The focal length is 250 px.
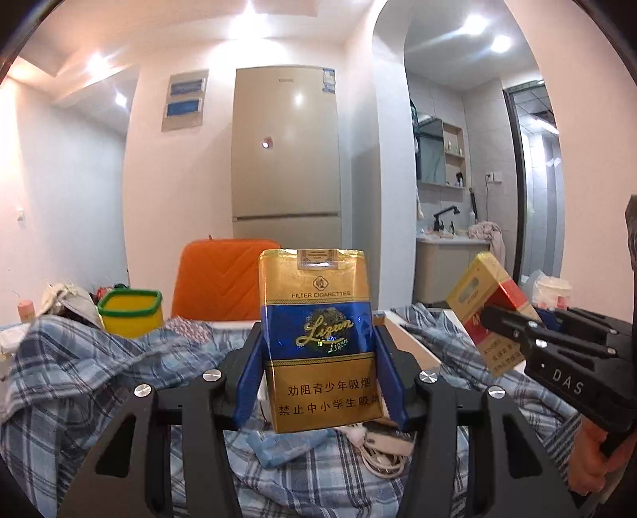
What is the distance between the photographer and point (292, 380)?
3.80 inches

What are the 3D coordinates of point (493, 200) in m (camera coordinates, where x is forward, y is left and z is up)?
(1.678, -1.533, 0.569)

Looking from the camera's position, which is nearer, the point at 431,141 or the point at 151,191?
the point at 151,191

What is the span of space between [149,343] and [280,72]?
128.9 centimetres

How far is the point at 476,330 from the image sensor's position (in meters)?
0.16

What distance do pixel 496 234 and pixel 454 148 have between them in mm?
853

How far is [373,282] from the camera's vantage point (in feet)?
4.80

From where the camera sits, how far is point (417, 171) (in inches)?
68.46

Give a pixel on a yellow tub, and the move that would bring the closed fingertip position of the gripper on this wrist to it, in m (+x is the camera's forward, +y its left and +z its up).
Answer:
[129, 311], offset (0.213, 0.341, -0.048)

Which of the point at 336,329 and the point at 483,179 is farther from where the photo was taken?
the point at 483,179

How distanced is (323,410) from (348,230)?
66.90 inches

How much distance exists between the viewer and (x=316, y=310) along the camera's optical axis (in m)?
0.11

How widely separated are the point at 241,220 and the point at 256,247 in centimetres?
53.8

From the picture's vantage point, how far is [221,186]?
4.852 feet

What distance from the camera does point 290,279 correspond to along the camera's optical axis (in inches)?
4.42

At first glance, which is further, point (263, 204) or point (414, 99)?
point (414, 99)

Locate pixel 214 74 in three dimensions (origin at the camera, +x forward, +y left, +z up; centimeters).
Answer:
(127.5, 76.1, 141.6)

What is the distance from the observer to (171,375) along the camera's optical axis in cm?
26.3
